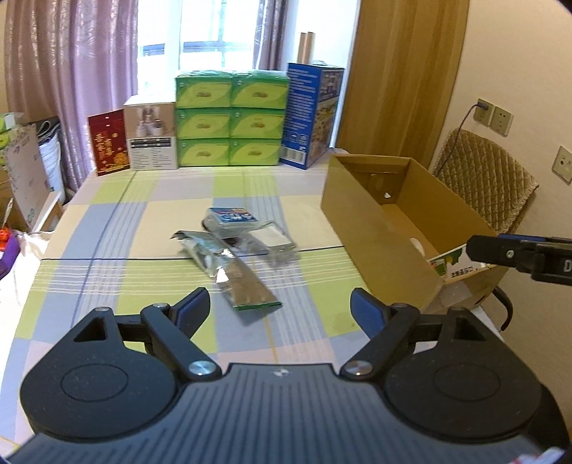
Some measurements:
depth from camera for the spot at 321,352
Round it. Tell me briefly.
Answer:
I'd say 31cm.
depth from camera for the blue-labelled pack at 230,218
Round it. Tell me briefly.
Answer:
I'd say 43cm.
depth from camera for the red card at 108,140
Round it. Tell me briefly.
Answer:
I'd say 53cm.
depth from camera for the blue milk carton at 311,114
Round it. Tell me briefly.
Answer:
I'd say 61cm.
depth from camera for the quilted chair at 489,179
Round it. Tell me briefly.
Answer:
I'd say 68cm.
